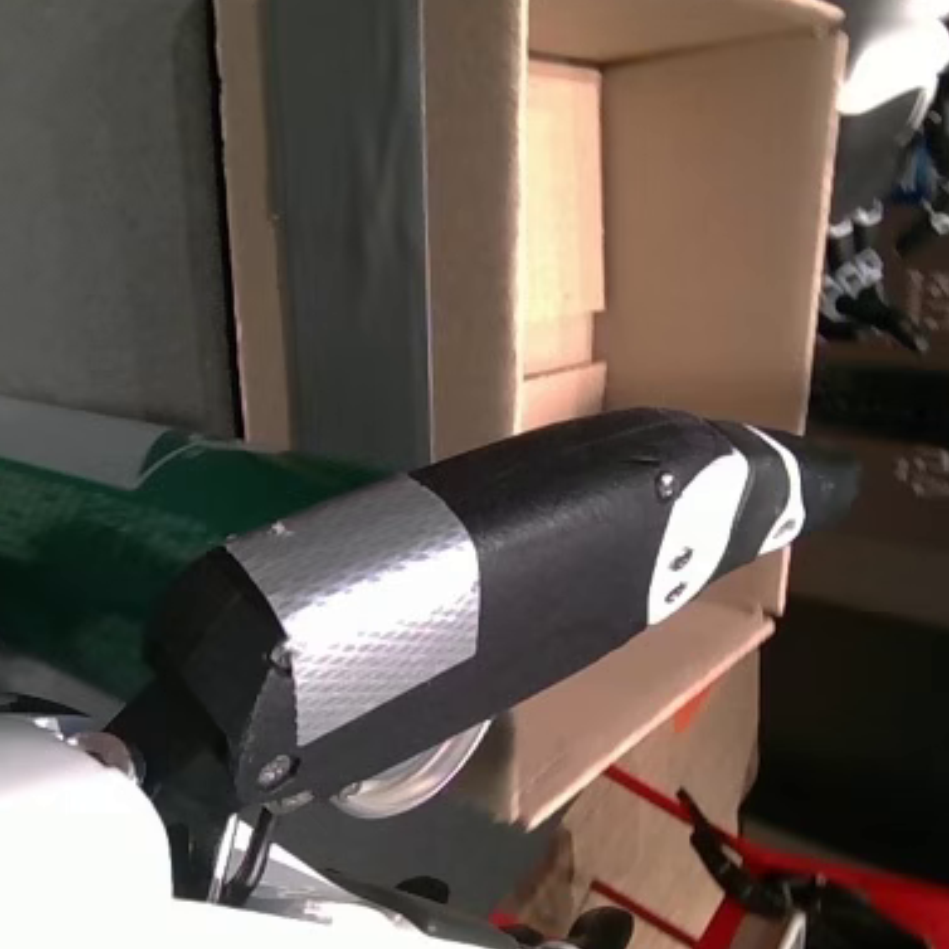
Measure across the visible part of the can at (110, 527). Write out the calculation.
True span ≈ 4.8 cm
Edges: (79, 683), (133, 419)
Span in pixels = √((133 - 79)² + (683 - 419)²) = 269 px
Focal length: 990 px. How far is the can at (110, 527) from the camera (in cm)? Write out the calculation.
Distance = focal length · true span / span in pixels = 990 · 4.8 / 269 = 17.7 cm
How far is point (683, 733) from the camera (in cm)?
267.1
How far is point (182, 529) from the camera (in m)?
0.151
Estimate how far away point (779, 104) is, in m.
0.333
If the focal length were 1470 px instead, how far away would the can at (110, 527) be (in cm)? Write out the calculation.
Distance = focal length · true span / span in pixels = 1470 · 4.8 / 269 = 26.2 cm
